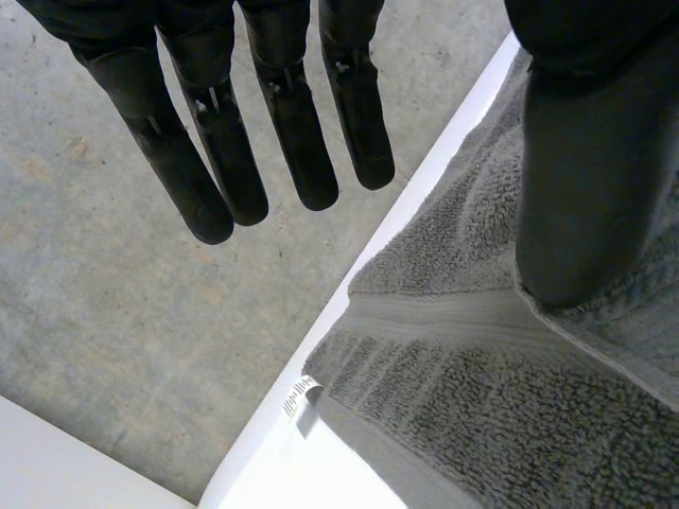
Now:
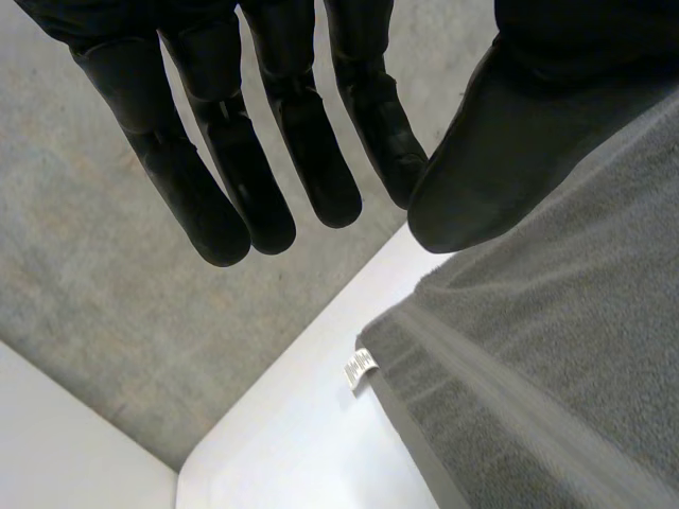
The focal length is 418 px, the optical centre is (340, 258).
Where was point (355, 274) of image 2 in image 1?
[371, 236]
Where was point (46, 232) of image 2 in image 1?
[2, 246]
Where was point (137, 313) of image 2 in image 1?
[120, 322]
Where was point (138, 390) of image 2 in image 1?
[137, 413]
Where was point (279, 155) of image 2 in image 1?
[253, 112]
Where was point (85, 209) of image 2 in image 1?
[42, 212]
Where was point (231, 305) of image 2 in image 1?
[228, 297]
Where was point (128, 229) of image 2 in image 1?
[94, 227]
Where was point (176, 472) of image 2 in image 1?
[195, 505]
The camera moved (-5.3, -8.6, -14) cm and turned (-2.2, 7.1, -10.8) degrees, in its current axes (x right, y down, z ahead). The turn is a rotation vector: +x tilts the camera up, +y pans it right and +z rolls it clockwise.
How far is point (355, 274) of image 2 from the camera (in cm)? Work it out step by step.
In image 1: (371, 236)
Lens distortion: small
Without the rotation = (371, 236) rotated by (2.2, -7.1, 10.8) degrees = (325, 221)
Parallax in y = 221 - 274 = -53 px
Pixels from centre = 221 - 258 = -37 px
Depth = (focal length · move down - pixels from centre · move ahead) / parallax = (418 · (-8.6) - (-37) · (-14)) / (-53) = (-3594.8 - 518) / (-53) = -4112.8 / (-53) = 77.6 cm
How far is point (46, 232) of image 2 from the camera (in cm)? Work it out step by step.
In image 1: (2, 246)
Lens distortion: small
Without the rotation = (2, 246) rotated by (2.2, -7.1, 10.8) degrees = (-84, 151)
Parallax in x = -84 - 46 = -130 px
Pixels from centre = -84 - 340 = -424 px
Depth = (focal length · move right - pixels from centre · move ahead) / parallax = (418 · (-5.3) - (-424) · (-14)) / (-130) = (-2215.4 - 5936) / (-130) = -8151.4 / (-130) = 62.7 cm
